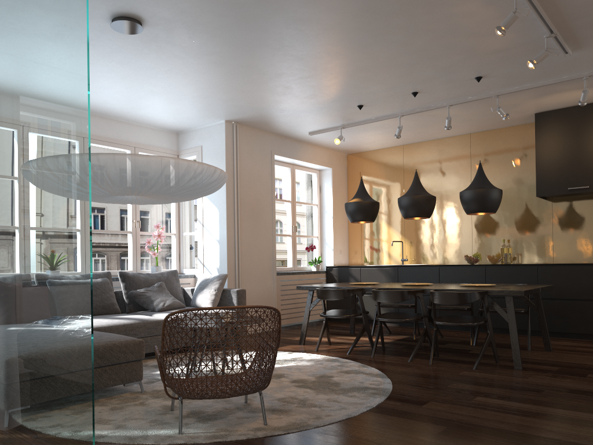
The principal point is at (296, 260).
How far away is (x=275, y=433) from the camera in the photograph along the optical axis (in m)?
2.83

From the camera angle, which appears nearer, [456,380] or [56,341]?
[56,341]

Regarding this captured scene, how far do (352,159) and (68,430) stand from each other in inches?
285

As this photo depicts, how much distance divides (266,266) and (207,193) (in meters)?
3.20

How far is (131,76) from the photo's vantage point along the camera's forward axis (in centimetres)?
500

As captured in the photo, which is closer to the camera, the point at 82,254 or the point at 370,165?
the point at 82,254

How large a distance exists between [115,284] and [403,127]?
4306mm

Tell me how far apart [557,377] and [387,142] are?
15.7ft

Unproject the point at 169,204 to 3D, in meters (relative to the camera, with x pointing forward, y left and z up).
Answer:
(54.59, 13.55, 5.99)

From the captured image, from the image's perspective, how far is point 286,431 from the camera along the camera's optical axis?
2.85 m

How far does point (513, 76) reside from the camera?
517cm

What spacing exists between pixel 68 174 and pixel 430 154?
258 inches

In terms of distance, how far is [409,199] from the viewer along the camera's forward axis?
545cm

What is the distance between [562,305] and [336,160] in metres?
4.13

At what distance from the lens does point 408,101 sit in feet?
19.4

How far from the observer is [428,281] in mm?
7121

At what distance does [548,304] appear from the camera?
616 cm

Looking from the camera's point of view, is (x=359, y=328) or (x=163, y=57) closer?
(x=163, y=57)

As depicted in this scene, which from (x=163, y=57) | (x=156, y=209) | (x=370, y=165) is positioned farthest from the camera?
(x=156, y=209)

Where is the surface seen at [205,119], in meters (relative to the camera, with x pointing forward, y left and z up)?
(6.50, 1.15, 1.80)

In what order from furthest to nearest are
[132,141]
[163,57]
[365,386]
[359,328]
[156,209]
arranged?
1. [156,209]
2. [359,328]
3. [132,141]
4. [163,57]
5. [365,386]

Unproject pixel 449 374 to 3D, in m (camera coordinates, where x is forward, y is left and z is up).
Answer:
(4.27, -1.27, -0.94)

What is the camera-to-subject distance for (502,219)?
7.17 meters
